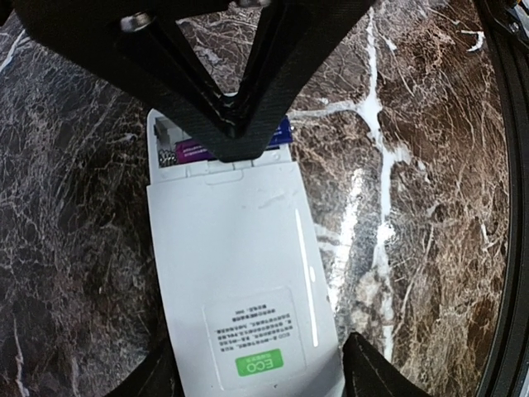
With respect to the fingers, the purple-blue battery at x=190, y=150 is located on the left.
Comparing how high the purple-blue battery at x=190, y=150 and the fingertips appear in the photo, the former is higher.
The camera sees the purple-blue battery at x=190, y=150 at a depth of 99 mm.
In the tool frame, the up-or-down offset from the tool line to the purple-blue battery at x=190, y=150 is 63 mm up.
